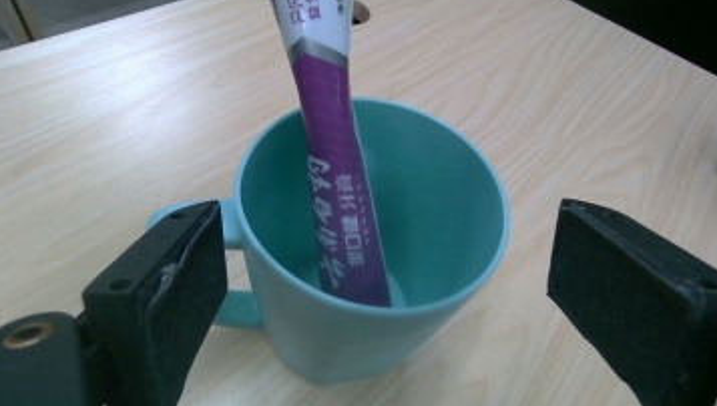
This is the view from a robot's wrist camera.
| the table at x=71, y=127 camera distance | 10.3 inches |
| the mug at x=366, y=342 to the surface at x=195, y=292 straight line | 2.7 inches |
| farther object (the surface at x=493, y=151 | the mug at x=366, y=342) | the surface at x=493, y=151 |
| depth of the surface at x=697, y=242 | 11.6 inches |
